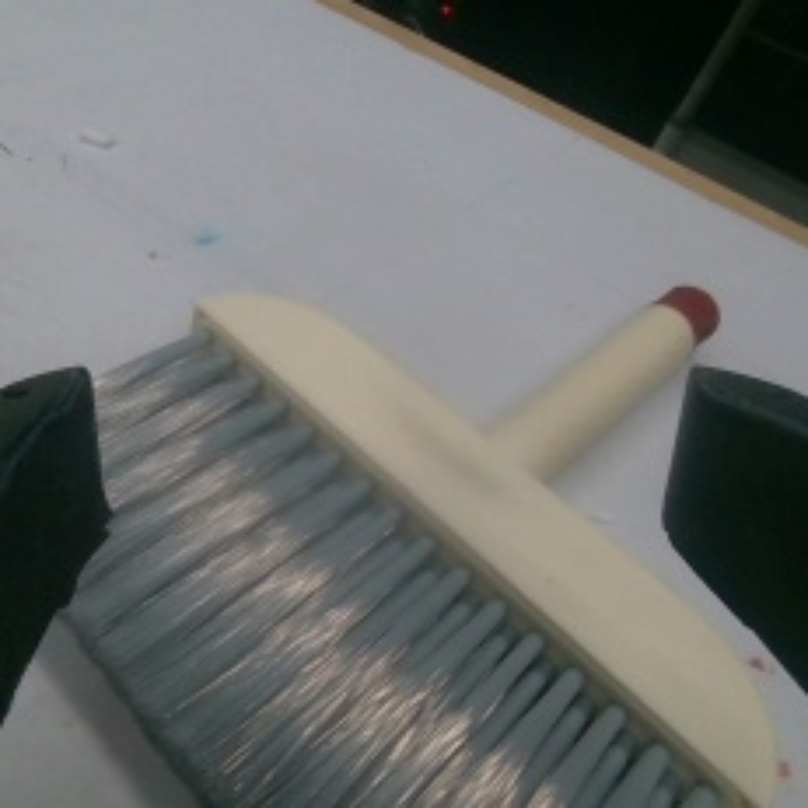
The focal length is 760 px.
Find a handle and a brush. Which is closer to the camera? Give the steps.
Handle: pixel (606, 383), depth ≈ 23.6 cm
Brush: pixel (379, 638), depth ≈ 14.5 cm
Compare the depths: 14.5 < 23.6
Answer: brush
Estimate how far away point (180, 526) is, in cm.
15.4
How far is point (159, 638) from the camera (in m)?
0.137
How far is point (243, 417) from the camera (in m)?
0.176
